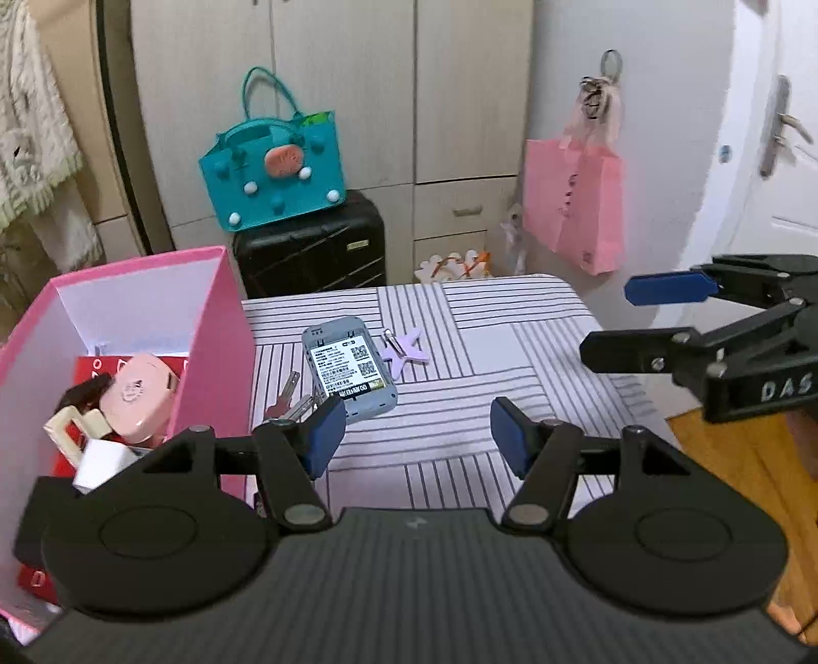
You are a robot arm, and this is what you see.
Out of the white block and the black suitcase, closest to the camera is the white block.
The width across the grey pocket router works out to 61 mm.
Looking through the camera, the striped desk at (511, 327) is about 374 mm away.
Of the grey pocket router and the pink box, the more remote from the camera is the grey pocket router.
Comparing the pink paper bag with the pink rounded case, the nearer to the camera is the pink rounded case.
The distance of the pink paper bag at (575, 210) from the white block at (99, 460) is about 899 mm.
